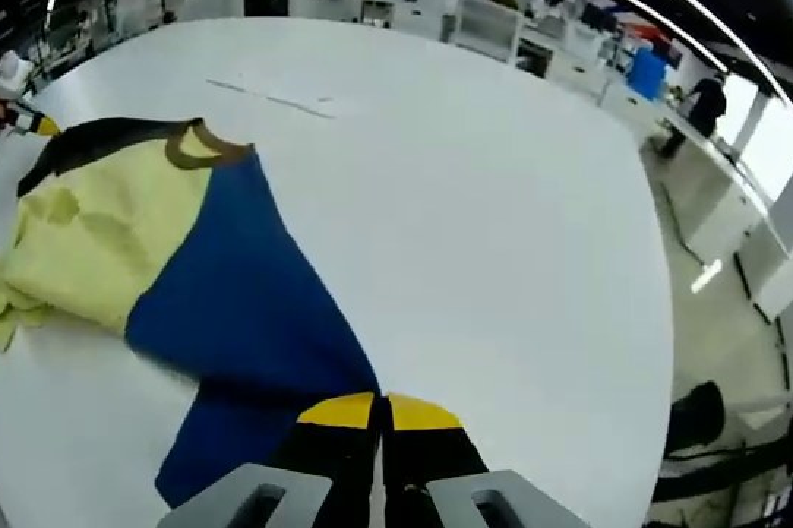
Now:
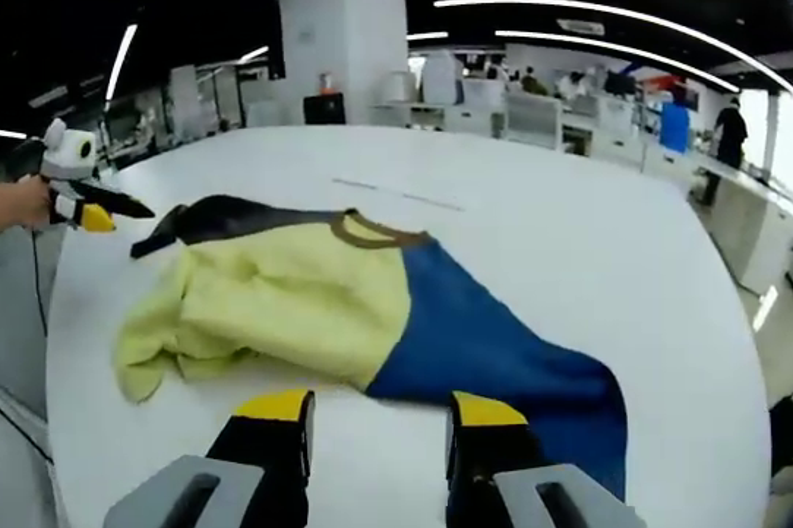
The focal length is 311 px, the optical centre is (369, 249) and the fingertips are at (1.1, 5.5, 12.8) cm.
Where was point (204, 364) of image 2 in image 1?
[30, 315]
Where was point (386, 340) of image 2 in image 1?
[138, 288]
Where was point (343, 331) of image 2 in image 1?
[111, 277]
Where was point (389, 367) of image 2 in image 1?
[136, 323]
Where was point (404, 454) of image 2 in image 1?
[132, 425]
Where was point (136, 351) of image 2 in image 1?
out of view
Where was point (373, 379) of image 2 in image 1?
[124, 335]
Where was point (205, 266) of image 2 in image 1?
[35, 212]
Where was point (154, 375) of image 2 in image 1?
[8, 327]
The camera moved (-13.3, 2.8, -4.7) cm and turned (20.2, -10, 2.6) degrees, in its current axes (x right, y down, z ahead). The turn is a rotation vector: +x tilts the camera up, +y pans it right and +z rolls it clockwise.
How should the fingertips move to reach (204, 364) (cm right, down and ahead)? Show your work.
In image 1: (30, 315)
Lens distortion: too large to triangulate
Depth ≈ 20.2 cm
Right of the camera ≈ -12.7 cm
Down from the camera ≈ 8.9 cm
Offset = (right, down, depth) − fingertips = (-12.7, 8.9, 20.2) − (1.1, 5.5, 12.8) = (-13.8, 3.4, 7.4) cm
Would the fingertips close on that exact spot? no
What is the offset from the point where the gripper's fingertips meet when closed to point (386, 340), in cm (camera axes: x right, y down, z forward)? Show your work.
In image 1: (138, 288)
Lens distortion: too large to triangulate
Depth ≈ 21.7 cm
Right of the camera ≈ 1.2 cm
Down from the camera ≈ 6.6 cm
Offset = (right, down, depth) − fingertips = (1.2, 6.6, 21.7) − (1.1, 5.5, 12.8) = (0.1, 1.1, 8.9) cm
Would the fingertips close on that exact spot? no
